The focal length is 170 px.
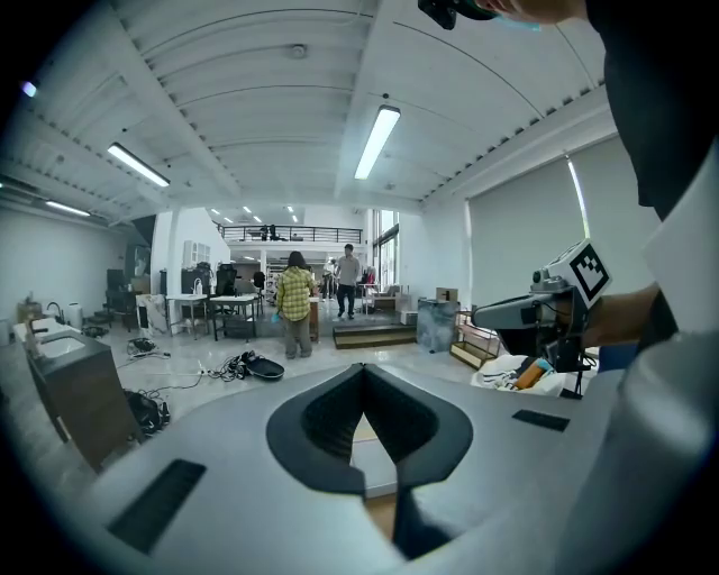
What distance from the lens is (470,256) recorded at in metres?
2.645

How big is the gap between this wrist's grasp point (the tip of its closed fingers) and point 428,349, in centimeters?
299.5

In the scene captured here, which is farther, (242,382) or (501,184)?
(501,184)

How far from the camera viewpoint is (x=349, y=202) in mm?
3281

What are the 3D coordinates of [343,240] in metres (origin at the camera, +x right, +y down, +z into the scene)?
(-0.587, -1.397, 5.717)

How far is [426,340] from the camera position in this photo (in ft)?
8.924

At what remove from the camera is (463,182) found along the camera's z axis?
2335 millimetres

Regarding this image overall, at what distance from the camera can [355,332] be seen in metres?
3.137

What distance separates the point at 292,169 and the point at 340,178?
84.5 cm

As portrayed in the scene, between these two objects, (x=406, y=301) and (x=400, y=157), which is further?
(x=406, y=301)

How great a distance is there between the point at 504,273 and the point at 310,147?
3272 mm

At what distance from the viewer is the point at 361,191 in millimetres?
3302

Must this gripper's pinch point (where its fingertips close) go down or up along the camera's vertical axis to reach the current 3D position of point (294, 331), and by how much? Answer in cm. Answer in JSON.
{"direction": "down", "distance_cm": 66.4}

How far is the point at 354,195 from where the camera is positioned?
10.770 feet

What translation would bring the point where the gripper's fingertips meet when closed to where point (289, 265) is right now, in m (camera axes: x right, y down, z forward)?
(-1.005, -0.275, 2.161)

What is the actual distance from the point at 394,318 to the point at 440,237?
6.862 ft

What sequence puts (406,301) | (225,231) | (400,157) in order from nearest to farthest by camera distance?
(400,157) → (406,301) → (225,231)

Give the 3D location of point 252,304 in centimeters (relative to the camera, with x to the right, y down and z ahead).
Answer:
(-207.6, 45.4, 292.2)

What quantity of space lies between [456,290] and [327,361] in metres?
2.455

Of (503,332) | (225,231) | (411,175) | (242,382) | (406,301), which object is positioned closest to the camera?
(503,332)

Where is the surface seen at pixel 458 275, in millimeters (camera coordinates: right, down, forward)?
(1767, -101, 2789)

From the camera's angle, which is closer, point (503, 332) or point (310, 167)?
point (503, 332)

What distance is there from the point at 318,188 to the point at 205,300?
10.702 feet

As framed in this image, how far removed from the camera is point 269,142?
1.699 meters

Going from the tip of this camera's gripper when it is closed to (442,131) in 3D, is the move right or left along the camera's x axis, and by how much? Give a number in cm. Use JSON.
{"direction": "right", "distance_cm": 99.6}

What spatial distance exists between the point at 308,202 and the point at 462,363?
152.85 inches

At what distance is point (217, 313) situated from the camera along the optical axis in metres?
2.922
